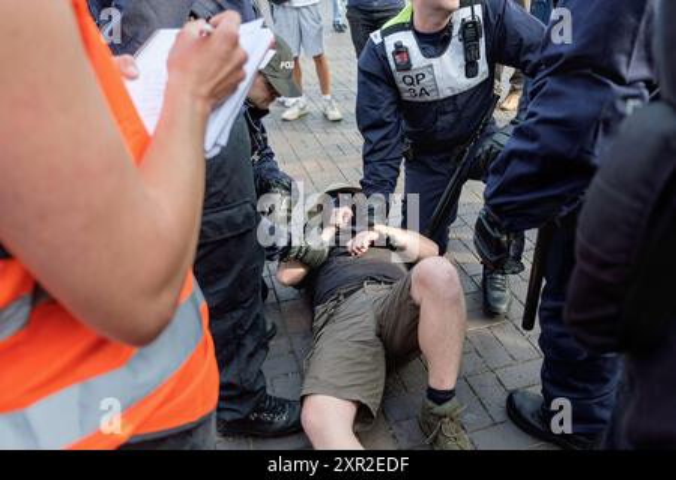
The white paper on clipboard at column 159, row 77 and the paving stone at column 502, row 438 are one hundred forty-five centimetres apart.
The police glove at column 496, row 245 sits two hundred forty-seven centimetres from the camera.
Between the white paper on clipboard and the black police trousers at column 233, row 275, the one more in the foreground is the white paper on clipboard.
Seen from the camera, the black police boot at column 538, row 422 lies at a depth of two hundred forty-eight centimetres.
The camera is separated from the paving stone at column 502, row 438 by two hundred fifty-one centimetres.
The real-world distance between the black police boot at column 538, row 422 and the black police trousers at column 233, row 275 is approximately ninety-two centimetres.
